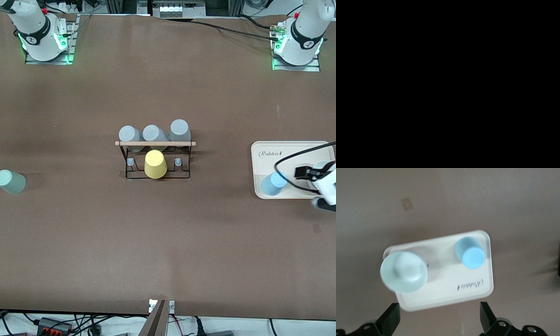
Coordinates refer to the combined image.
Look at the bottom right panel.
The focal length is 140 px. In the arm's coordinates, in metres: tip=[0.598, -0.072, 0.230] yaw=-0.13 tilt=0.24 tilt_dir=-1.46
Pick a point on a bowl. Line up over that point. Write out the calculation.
Bowl: pixel (404, 272)
Where the gripper would land: (440, 248)
Gap right in the picture ≈ -0.108 m
Gap up in the picture ≈ -0.063 m
Picture right, in the arm's axes = (cos(yaw), sin(yaw)) = (cos(-0.13), sin(-0.13)) = (0.992, -0.130)
Picture up, in the arm's axes = (-sin(yaw), cos(yaw)) = (0.130, 0.992)
Move = gap right * picture right + gap up * picture up = -0.108 * (0.992, -0.130) + (-0.063) * (0.130, 0.992) = (-0.115, -0.048) m
Goal = tip + move = (0.598, -0.072) + (-0.115, -0.048) = (0.483, -0.120) m
Length of the move = sqrt((-0.115)^2 + (-0.048)^2) = 0.125 m
Lined up before the move (within 0.02 m)? 0.125 >= 0.02, so no
